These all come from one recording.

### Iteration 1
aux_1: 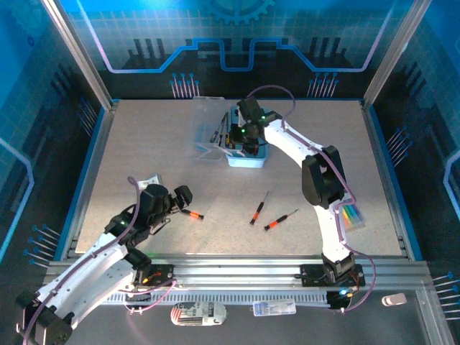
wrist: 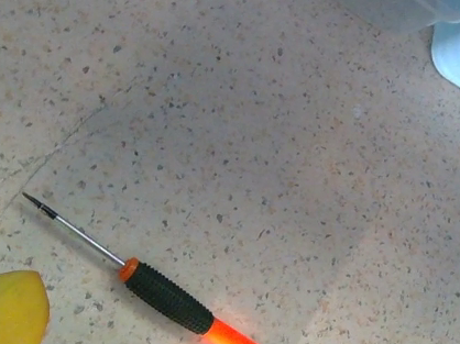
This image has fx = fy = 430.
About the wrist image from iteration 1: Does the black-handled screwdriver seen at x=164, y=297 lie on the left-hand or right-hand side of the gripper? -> left

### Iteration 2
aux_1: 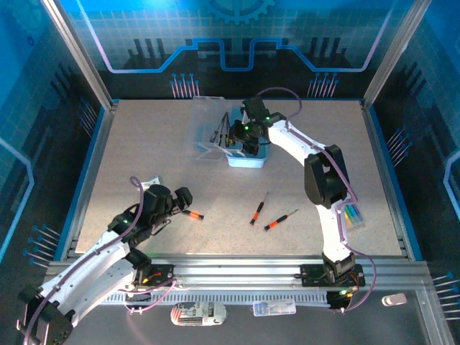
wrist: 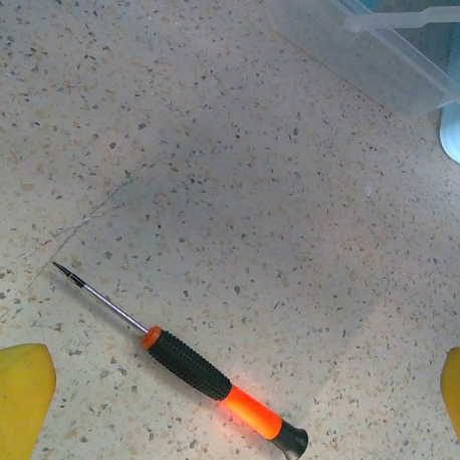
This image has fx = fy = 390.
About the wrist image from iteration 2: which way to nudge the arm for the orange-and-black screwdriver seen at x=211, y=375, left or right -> left
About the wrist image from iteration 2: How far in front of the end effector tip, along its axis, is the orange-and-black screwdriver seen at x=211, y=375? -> 5.8 centimetres
